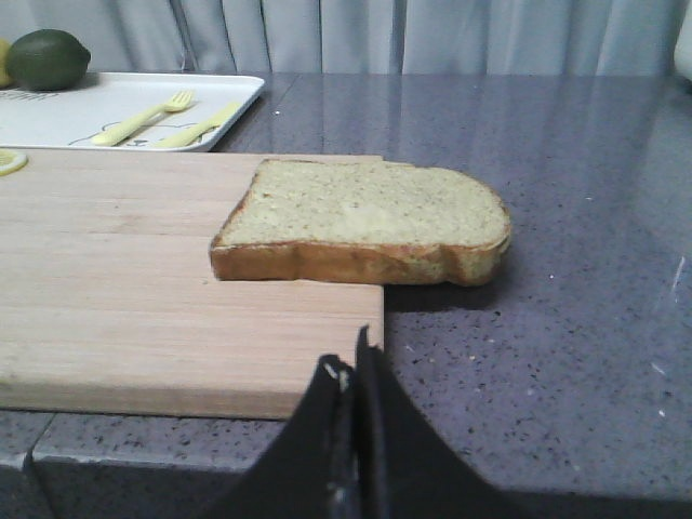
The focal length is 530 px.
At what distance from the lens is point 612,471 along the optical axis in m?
0.177

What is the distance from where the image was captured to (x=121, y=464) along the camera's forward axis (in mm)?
181

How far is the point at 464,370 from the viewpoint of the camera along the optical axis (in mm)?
220

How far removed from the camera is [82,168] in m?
0.376

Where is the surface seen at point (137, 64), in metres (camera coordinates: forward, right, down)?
(0.764, -0.291, -0.260)

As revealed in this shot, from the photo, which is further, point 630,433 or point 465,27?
point 465,27

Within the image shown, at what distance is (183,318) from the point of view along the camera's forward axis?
0.738 feet

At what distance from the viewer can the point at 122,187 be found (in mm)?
346

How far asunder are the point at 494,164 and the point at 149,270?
0.286 meters

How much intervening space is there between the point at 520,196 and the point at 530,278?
0.356 feet

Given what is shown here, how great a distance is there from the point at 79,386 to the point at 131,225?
12.5 centimetres

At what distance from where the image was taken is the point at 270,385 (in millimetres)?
191

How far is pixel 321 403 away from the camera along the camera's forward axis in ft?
0.294

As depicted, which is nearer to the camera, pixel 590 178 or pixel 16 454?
pixel 16 454

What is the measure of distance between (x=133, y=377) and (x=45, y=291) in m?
0.080

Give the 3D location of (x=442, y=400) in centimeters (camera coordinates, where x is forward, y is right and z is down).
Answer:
(20.5, 3.8, 5.9)

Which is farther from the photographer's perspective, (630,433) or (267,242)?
(267,242)

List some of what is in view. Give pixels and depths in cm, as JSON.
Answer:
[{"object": "bread", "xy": [361, 222], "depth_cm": 26.4}]
